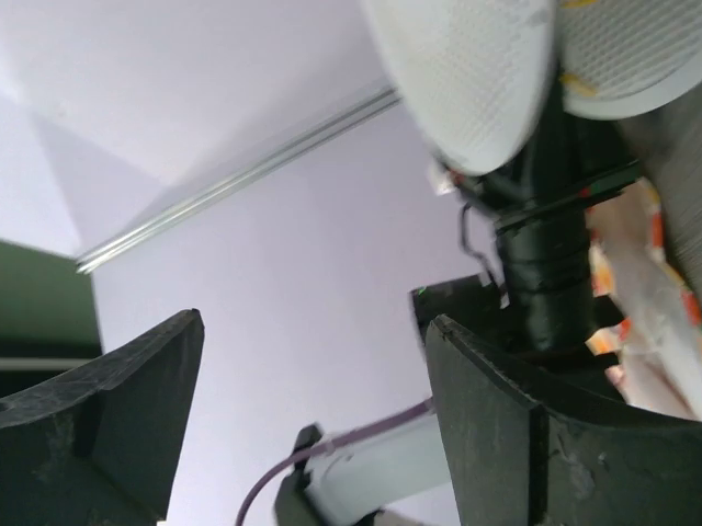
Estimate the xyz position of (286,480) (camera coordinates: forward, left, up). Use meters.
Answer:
(0.380, 0.053, -0.177)

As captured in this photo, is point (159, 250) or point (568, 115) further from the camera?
point (159, 250)

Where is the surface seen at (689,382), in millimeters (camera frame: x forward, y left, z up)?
(374, -258, -92)

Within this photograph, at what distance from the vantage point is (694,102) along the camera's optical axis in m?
0.216

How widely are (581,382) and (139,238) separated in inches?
38.06

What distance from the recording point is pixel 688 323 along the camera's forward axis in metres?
0.328

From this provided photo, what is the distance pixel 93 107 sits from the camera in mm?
686

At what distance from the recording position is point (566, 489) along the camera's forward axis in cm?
6.8

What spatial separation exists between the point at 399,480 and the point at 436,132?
276 mm

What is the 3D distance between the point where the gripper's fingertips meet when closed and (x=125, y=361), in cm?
6.1

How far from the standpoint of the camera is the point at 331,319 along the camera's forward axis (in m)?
0.883

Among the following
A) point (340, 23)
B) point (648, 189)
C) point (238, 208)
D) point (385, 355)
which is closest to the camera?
point (648, 189)

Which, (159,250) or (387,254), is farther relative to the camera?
(159,250)

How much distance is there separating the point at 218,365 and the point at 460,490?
2.890 ft

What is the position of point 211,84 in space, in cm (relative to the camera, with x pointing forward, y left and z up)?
(73.9, 22.2, 28.2)

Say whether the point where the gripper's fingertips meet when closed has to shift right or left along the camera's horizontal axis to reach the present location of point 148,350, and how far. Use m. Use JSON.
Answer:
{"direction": "left", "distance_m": 0.035}

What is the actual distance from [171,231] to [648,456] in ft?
3.519

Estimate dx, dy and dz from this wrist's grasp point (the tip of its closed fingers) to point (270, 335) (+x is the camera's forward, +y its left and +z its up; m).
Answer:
(0.765, 0.145, -0.122)

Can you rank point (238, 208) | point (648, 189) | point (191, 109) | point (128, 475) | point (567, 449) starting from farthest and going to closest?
point (238, 208)
point (191, 109)
point (648, 189)
point (128, 475)
point (567, 449)

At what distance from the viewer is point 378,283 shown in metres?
0.868

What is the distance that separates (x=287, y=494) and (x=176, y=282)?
731mm

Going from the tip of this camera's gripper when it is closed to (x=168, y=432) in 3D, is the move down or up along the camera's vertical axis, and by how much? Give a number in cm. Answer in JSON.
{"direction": "down", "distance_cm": 2.3}

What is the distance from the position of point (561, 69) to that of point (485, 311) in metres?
0.163

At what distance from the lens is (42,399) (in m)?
0.078

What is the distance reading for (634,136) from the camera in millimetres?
288

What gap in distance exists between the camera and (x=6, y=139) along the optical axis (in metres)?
0.672
